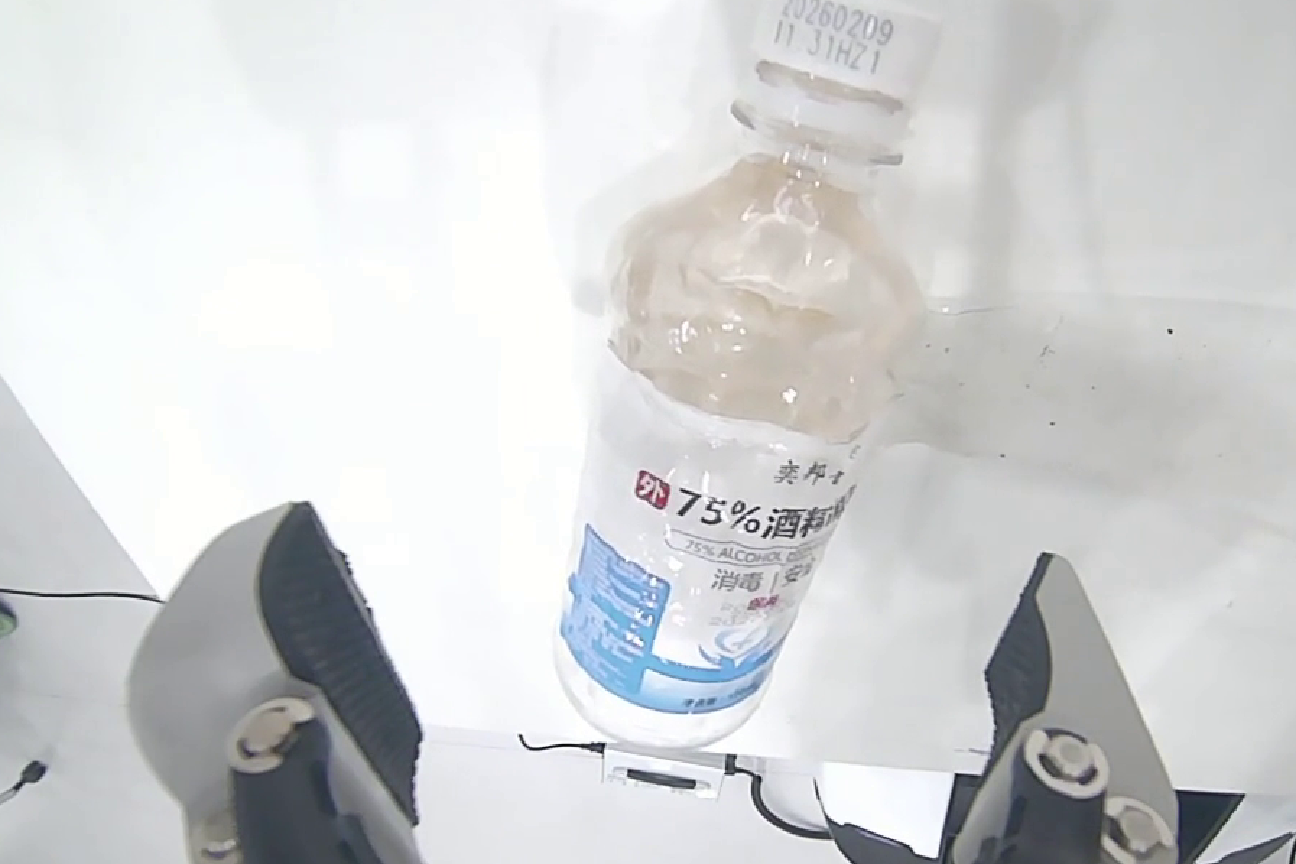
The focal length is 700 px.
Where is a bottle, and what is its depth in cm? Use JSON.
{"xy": [763, 307], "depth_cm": 12.5}
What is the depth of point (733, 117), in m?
0.146
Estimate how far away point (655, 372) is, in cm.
13.1
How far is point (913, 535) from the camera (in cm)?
21.5
